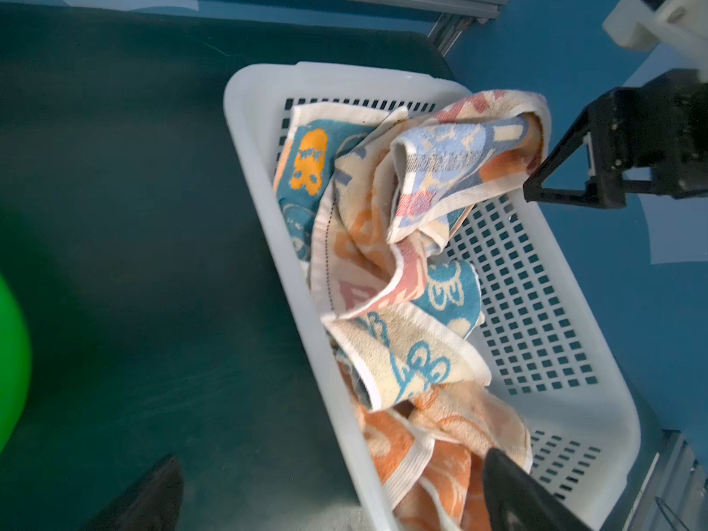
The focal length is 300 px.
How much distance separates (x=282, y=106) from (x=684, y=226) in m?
0.522

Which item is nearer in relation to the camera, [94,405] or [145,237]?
[94,405]

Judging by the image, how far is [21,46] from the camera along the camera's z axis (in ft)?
0.753

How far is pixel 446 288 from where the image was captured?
28.6 centimetres

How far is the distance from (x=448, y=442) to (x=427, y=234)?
165 millimetres

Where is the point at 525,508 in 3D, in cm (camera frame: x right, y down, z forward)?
(4.1, 5.4, 7.1)

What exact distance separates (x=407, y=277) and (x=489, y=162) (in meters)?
0.131

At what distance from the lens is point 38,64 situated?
231mm

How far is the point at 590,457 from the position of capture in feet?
0.834

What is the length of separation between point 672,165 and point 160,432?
0.357 m

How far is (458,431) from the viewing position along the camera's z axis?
241 millimetres

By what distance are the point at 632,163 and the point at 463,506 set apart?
9.71 inches

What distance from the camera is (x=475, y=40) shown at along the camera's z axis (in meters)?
0.535

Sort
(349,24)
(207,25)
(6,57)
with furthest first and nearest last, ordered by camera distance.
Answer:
(349,24) > (207,25) > (6,57)

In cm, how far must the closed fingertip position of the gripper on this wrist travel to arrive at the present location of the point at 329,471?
17.3

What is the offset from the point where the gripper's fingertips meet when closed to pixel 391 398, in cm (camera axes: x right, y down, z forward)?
(3.4, 3.5, 12.3)

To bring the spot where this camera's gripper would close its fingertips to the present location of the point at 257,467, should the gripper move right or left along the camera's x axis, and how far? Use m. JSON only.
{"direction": "left", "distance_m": 0.064}

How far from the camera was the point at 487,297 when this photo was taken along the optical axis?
0.334m

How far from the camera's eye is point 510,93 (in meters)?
0.280

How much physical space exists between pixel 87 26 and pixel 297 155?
8.69 inches

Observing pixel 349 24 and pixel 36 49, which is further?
pixel 349 24

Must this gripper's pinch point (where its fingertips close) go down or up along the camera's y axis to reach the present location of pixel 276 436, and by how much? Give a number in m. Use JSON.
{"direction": "down", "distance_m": 0.069}

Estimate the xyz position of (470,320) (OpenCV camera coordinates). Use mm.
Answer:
(111, 51, 293)

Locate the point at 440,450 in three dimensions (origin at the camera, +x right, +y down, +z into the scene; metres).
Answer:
(0.067, 0.136, 0.232)

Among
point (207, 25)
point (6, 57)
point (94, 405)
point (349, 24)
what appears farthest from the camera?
point (349, 24)

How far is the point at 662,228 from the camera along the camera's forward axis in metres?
0.436
